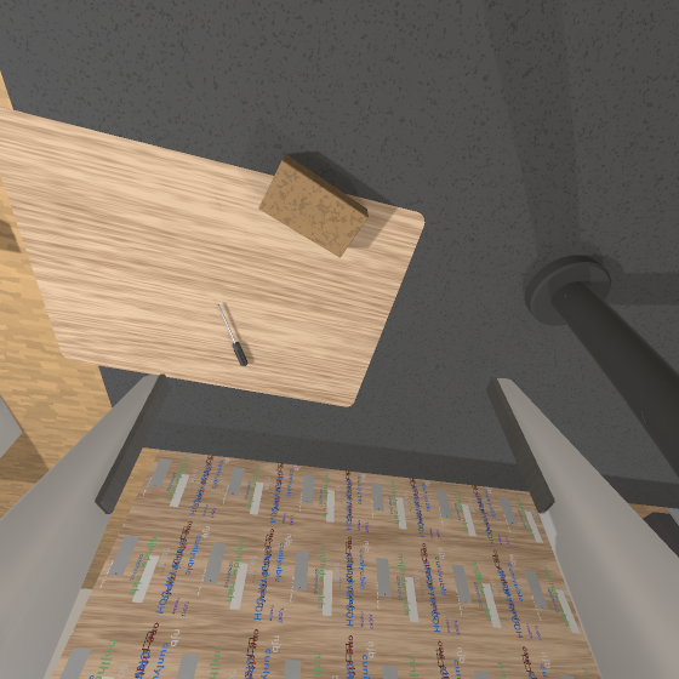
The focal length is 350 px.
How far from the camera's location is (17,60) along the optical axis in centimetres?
30.6

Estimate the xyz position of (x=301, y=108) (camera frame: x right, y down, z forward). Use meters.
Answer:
(-0.035, -0.213, 0.325)

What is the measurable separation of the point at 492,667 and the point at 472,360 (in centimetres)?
61.8

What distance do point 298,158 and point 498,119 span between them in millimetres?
192

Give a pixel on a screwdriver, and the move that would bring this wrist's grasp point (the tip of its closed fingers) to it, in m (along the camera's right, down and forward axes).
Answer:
(235, 344), offset (-0.142, -0.005, 0.390)

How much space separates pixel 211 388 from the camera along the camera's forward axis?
0.562m

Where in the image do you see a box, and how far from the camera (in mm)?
(313, 207), 354 mm

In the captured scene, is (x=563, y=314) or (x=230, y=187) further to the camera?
(x=563, y=314)

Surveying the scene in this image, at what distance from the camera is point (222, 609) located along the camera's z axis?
66.1cm

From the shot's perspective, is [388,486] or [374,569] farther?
[388,486]

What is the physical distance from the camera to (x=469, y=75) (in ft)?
1.012

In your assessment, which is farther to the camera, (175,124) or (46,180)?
(46,180)

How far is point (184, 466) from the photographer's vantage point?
0.859 m

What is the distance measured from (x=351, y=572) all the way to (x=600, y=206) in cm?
78.0

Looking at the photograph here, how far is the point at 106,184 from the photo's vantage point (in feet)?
1.211

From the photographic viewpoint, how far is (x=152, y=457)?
7.146 ft

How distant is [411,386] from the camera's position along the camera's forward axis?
1.812 feet

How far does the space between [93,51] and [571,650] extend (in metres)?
1.183

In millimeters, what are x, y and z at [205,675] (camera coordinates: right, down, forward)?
(-224, 563, 589)
